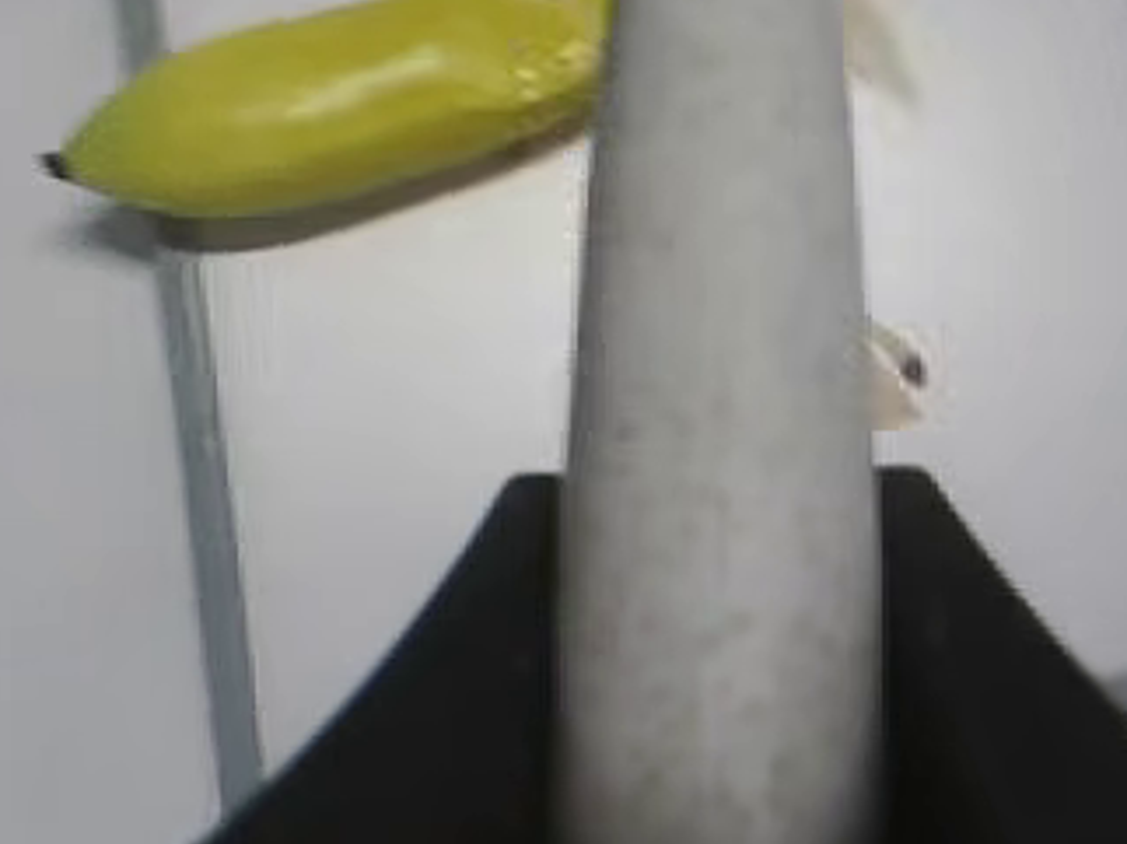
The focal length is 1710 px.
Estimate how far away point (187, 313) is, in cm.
32.9
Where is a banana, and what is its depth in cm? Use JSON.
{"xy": [337, 106], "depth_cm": 30.9}
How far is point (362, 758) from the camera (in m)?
0.084
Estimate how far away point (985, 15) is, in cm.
36.1
